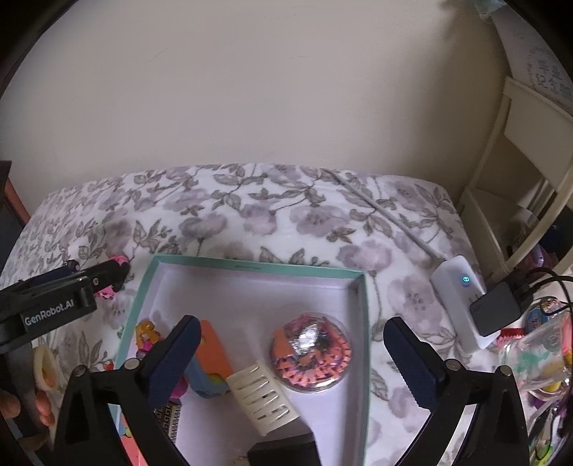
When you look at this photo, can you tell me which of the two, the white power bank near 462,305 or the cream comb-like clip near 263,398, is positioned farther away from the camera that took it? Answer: the white power bank
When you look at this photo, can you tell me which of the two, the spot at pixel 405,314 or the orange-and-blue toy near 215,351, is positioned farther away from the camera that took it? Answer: the spot at pixel 405,314
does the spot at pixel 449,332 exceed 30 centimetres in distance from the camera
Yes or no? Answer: no
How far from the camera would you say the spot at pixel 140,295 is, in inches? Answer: 7.7 inches
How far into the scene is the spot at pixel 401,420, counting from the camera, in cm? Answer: 14.4 centimetres
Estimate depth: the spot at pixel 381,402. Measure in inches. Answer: 6.2 inches
